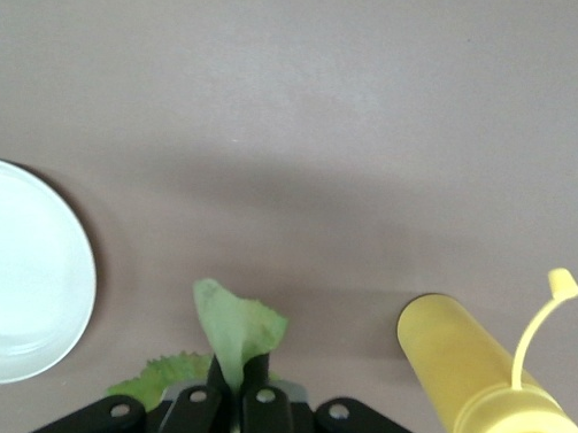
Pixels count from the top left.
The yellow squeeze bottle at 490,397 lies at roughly 25 cm from the camera.
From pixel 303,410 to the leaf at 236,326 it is 4 cm.
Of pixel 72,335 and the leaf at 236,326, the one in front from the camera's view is the leaf at 236,326.
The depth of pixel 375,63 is 35 cm.
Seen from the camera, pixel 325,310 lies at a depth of 40 cm.
